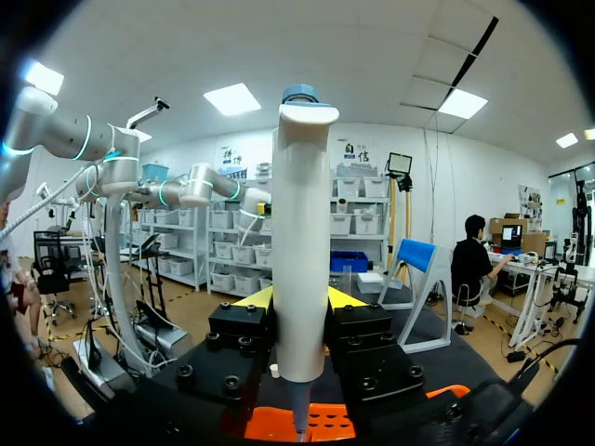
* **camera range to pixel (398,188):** 2.5 m
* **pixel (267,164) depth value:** 2.4 m
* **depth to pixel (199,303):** 2.1 m
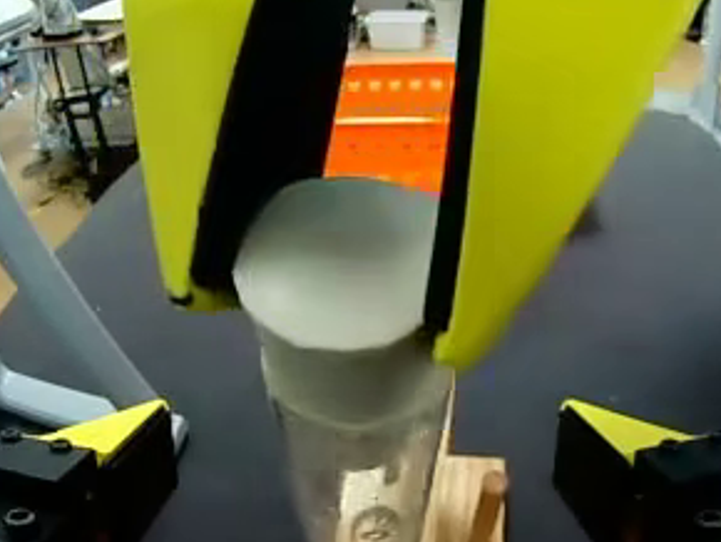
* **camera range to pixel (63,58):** 2.0 m
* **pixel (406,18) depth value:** 3.3 m
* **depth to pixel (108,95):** 2.3 m
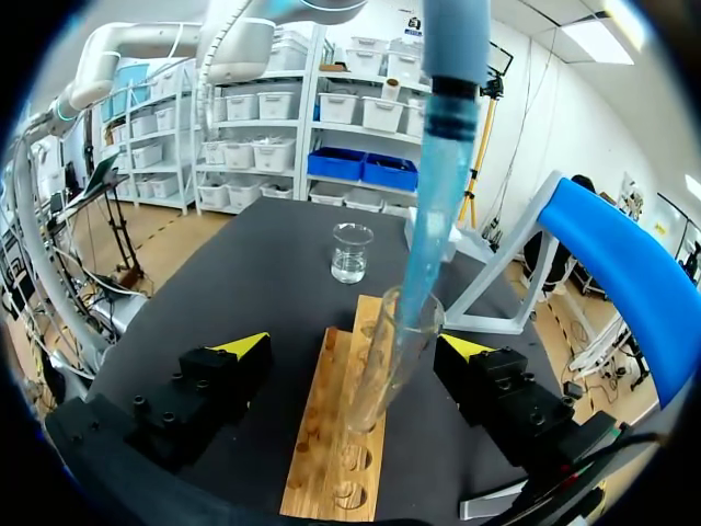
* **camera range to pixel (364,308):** 0.2 m
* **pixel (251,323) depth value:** 0.3 m
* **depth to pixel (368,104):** 1.3 m
